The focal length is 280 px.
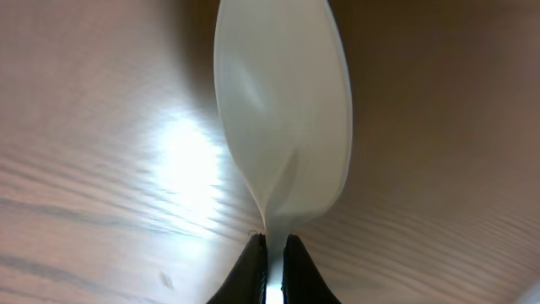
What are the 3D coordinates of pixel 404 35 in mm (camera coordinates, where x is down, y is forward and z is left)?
(-59, 136, -66)

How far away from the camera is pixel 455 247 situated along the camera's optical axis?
214 millimetres

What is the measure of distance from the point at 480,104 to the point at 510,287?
0.20 m

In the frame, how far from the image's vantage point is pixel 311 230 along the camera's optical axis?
0.601ft

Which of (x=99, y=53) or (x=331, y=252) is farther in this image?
(x=331, y=252)

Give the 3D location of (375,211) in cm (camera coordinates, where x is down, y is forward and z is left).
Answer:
(4.0, 18.4, -7.0)

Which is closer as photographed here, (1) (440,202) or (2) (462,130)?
(2) (462,130)

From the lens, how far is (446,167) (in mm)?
177

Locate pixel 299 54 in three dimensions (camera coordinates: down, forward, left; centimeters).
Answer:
(-4.6, 12.9, -1.3)

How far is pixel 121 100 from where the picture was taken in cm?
12.9

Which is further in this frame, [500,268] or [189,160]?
[500,268]

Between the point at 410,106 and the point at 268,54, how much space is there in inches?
3.40

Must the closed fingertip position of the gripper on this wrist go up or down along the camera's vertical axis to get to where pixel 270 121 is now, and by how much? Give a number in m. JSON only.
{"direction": "up", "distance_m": 0.050}

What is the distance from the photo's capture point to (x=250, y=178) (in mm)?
156

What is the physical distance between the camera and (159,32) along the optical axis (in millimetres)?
119

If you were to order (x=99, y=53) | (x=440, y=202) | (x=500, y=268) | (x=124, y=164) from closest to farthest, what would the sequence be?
(x=99, y=53) → (x=124, y=164) → (x=440, y=202) → (x=500, y=268)

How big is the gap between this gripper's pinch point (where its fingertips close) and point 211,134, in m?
0.07

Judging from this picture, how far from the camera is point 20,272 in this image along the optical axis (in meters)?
0.16

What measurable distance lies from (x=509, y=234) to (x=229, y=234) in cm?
22.2

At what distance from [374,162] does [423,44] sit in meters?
0.07

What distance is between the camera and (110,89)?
0.13 metres

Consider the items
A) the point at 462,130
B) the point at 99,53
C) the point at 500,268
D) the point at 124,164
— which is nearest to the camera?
the point at 99,53

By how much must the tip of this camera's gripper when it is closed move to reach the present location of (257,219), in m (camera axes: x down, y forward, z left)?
(0.009, 0.077, 0.008)

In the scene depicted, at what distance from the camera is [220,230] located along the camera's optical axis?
0.17 meters

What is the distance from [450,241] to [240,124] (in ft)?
0.62

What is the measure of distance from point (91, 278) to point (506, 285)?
342 mm

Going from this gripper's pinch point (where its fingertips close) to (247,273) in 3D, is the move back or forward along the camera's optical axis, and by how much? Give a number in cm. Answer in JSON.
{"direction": "back", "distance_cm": 3.0}
